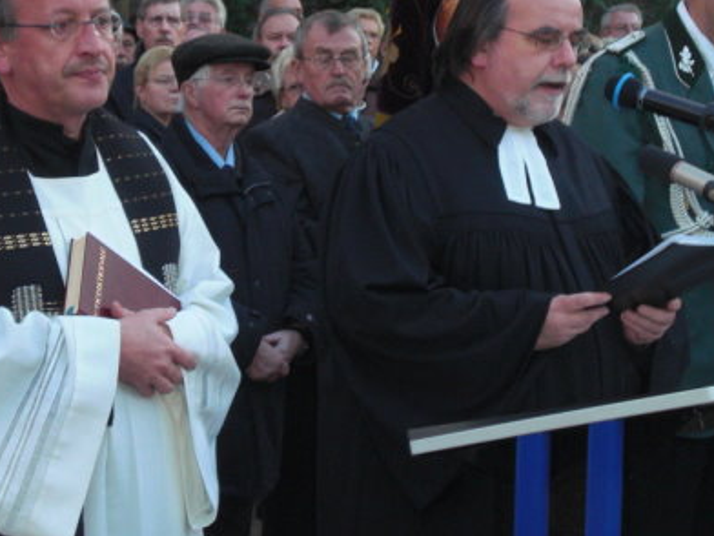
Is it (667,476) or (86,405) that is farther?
(667,476)

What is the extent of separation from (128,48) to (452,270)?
6492mm

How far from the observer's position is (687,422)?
3.46 metres

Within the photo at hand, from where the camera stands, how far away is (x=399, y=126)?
166 inches

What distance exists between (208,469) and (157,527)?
19 cm

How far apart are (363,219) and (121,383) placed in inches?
34.2

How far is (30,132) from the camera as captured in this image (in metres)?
3.65

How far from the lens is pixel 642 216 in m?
4.49

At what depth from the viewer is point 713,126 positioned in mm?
3752

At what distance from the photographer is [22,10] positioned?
3578 mm

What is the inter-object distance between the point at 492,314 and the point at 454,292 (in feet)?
0.38

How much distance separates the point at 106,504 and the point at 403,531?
0.92m

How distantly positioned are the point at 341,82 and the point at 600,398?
232 cm

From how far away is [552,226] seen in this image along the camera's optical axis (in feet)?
13.6

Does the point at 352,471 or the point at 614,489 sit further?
the point at 352,471

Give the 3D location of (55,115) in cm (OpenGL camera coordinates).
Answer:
(-69, 35, -364)

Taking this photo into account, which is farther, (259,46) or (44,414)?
(259,46)

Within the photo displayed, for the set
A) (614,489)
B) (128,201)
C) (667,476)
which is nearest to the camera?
(614,489)

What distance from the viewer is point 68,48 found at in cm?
357

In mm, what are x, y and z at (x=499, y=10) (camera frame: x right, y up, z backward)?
(368, 663, -4132)

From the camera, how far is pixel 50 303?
3.53 meters

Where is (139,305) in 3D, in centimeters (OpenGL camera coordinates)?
(-49, -8, -357)

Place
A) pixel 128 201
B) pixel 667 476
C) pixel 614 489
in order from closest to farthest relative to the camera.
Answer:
pixel 614 489 → pixel 128 201 → pixel 667 476
